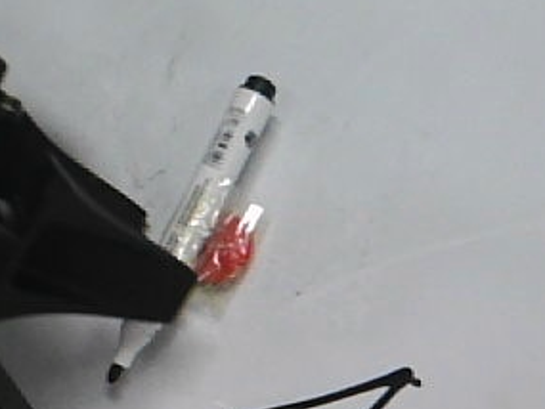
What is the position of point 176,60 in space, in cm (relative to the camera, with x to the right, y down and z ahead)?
(-4.1, -6.2, 40.4)

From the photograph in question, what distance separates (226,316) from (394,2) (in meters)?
0.136

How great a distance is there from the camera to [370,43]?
0.359m

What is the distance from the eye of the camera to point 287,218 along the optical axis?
13.67 inches

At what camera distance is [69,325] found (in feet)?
1.230

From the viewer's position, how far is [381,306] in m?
0.315

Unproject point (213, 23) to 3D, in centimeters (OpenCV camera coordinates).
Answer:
(-2.5, -7.7, 40.2)

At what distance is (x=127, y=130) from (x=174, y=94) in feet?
0.086

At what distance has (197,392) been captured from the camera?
1.102 feet

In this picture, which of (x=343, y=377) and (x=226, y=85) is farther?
(x=226, y=85)

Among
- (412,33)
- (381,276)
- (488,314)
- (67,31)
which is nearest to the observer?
(488,314)

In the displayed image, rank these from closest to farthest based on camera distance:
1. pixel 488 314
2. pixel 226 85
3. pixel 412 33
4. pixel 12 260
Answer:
pixel 12 260 → pixel 488 314 → pixel 412 33 → pixel 226 85

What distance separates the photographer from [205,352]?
0.341 metres

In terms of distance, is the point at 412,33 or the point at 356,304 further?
the point at 412,33

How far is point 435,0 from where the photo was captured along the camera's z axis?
353 mm

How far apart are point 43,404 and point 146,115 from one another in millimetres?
126

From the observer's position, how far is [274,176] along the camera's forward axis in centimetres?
35.7

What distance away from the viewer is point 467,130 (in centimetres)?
32.6

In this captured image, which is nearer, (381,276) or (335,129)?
(381,276)

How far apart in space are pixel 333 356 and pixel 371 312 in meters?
0.020

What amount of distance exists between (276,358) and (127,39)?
173 millimetres

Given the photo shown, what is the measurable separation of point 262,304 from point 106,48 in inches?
6.12

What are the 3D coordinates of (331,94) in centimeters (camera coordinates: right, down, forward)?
(2.3, -4.2, 35.9)
